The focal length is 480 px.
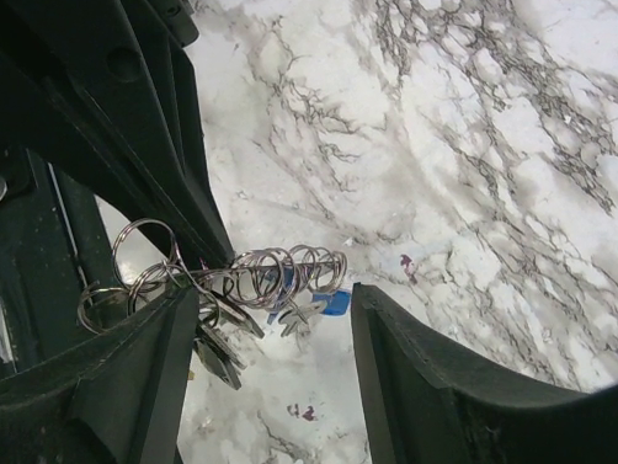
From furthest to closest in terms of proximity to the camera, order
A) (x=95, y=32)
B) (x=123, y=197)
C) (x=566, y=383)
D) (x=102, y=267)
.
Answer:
(x=102, y=267) → (x=566, y=383) → (x=123, y=197) → (x=95, y=32)

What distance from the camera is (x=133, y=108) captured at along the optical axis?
0.408 ft

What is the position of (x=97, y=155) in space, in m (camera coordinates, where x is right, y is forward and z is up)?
(-0.058, 0.130, 0.021)

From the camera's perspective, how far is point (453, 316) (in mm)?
363

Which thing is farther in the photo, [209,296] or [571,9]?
[571,9]

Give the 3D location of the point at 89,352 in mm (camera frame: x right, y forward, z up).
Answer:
(-42, 90, -23)

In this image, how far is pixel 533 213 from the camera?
1.289ft

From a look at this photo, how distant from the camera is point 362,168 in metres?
0.407

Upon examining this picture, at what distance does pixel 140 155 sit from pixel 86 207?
0.982ft

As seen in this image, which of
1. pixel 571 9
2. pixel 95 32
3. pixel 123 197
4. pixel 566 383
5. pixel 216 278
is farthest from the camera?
pixel 571 9

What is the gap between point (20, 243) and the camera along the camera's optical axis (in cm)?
38.4

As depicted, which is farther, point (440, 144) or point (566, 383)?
point (440, 144)

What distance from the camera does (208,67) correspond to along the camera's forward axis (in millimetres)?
446

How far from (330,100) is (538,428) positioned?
1.346 ft

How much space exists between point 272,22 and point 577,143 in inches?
11.66

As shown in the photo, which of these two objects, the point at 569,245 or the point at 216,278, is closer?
the point at 216,278

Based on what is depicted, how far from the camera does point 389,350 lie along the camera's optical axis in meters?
0.096

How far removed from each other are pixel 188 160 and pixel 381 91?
0.303 metres

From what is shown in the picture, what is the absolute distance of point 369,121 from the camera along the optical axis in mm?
424

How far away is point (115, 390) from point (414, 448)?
52 millimetres

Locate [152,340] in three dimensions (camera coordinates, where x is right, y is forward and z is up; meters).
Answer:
(-0.035, 0.105, -0.024)

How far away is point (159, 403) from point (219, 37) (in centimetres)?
41.9

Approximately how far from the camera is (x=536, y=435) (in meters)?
0.045
